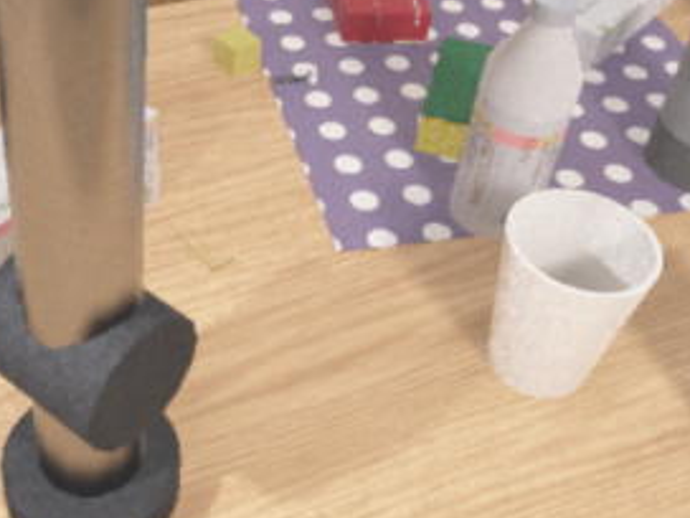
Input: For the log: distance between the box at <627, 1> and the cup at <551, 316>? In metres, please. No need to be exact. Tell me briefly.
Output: Just about 0.46 m.
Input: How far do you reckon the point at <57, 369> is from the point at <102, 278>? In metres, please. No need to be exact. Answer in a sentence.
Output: I'd say 0.05 m.
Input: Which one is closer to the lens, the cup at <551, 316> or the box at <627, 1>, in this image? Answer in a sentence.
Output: It looks like the cup is nearer.
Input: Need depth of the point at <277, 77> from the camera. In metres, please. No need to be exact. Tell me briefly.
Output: About 0.84 m.
